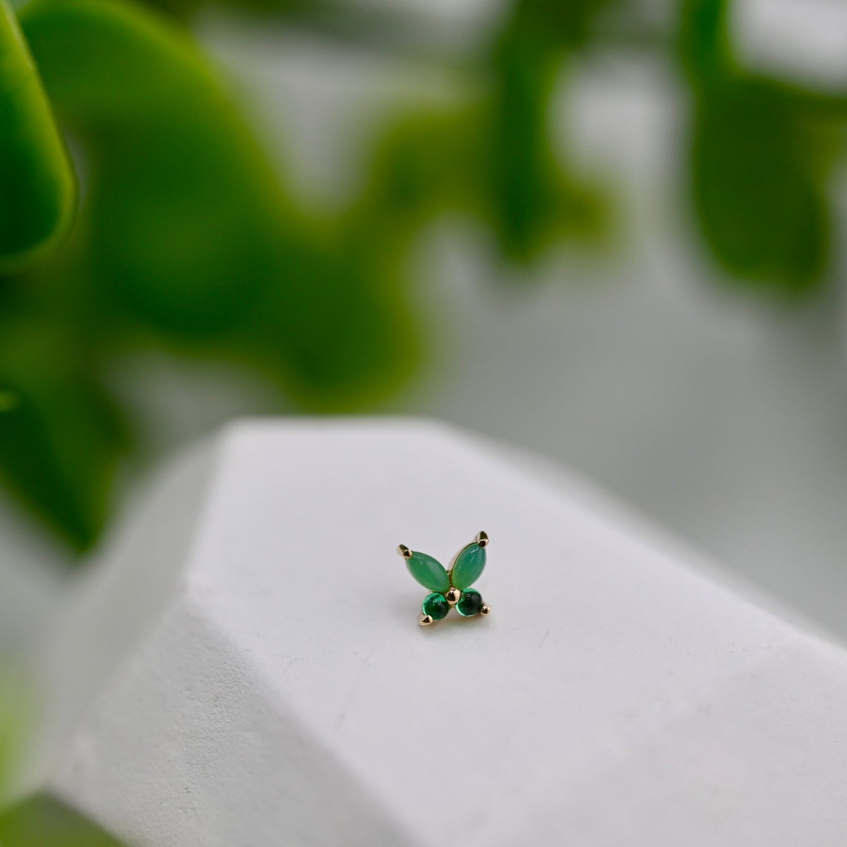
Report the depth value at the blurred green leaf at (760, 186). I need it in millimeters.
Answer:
155 mm
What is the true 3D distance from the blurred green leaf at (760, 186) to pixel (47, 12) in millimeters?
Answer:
78 mm
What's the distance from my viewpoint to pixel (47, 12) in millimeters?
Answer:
115 mm
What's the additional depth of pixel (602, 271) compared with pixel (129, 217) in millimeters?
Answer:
52 mm
